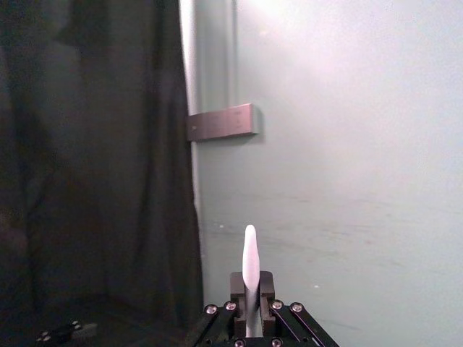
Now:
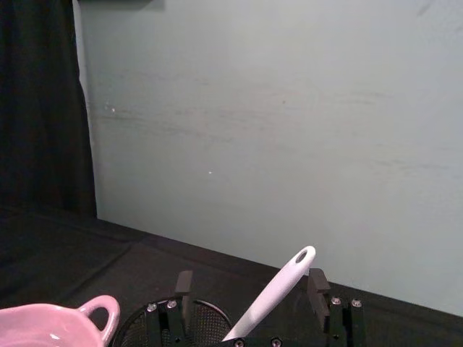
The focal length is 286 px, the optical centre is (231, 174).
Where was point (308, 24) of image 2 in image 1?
[402, 143]
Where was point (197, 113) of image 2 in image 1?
[298, 228]
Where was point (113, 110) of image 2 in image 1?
[221, 226]
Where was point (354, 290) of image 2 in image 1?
out of view
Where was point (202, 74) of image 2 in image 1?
[301, 193]
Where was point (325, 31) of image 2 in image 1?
[422, 147]
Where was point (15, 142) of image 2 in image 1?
[144, 258]
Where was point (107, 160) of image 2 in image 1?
[215, 272]
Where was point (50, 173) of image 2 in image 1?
[168, 284]
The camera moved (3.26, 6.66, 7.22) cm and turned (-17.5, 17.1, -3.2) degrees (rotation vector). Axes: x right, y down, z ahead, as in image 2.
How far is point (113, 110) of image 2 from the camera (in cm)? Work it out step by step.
Match in image 1: (221, 226)
Lens distortion: small
With the camera's turn undone = (221, 226) rotated by (17.5, -17.1, 3.2) degrees = (131, 135)
Disparity in y = 135 − 110 = 25 px
Pixels from centre = 135 − 174 = -39 px
Depth = (focal length × move down − pixels from centre × move ahead) ÷ disparity = (286 × 6.66 − (-39) × 7.22) ÷ 25 = (1904.76 − (-281.58)) ÷ 25 = 2186.34 ÷ 25 = 87.5 cm
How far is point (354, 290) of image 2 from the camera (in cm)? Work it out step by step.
Match in image 1: out of view, so can't triangulate
Depth ≈ 42.2 cm
